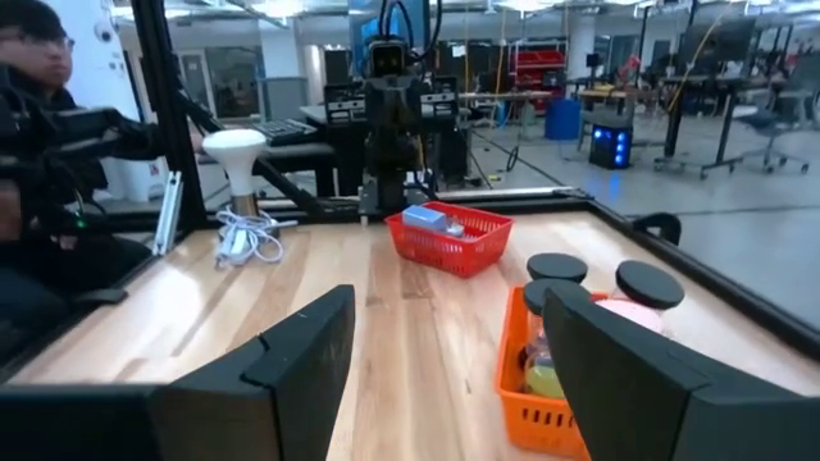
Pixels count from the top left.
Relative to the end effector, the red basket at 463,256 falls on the right.
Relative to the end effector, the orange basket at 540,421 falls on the right.
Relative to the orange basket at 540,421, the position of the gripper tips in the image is higher.
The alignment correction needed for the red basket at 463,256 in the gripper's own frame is 0.055 metres right and 0.157 metres down.
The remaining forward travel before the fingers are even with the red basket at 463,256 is 0.390 metres.
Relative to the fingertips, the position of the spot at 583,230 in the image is higher.
